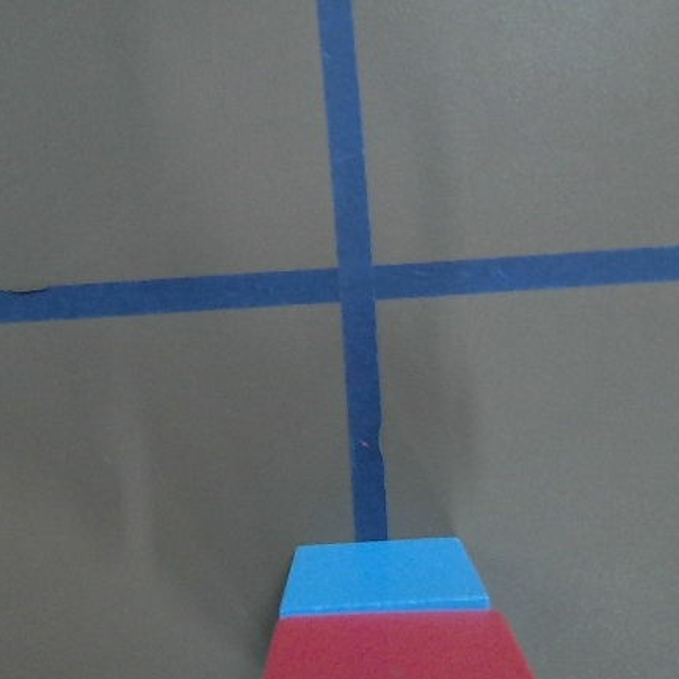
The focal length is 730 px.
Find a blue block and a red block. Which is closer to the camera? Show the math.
Blue block: pixel (395, 574), depth ~ 18.8 cm
Red block: pixel (378, 668), depth ~ 14.5 cm
Comparison: 14.5 < 18.8
Closer to the camera: red block
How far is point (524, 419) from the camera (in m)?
0.216
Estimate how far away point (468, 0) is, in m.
0.211
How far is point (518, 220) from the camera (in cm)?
21.4
